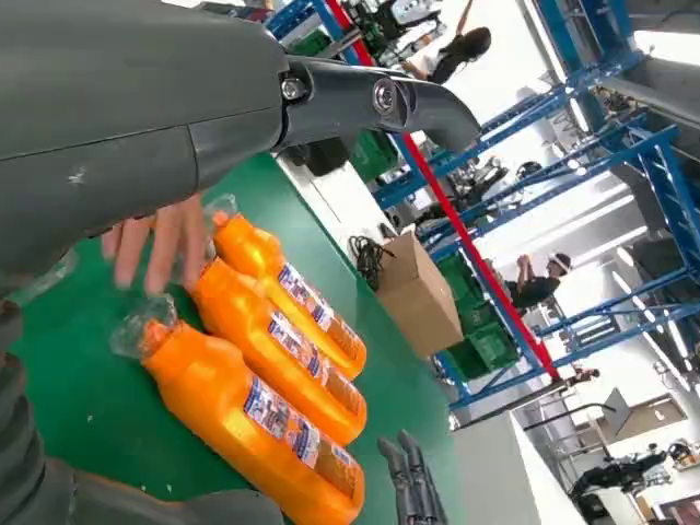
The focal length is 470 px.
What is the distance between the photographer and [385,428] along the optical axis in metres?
0.707

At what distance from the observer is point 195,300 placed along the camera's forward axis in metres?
0.466

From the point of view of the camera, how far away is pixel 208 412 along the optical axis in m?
0.376

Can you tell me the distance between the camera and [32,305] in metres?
0.341
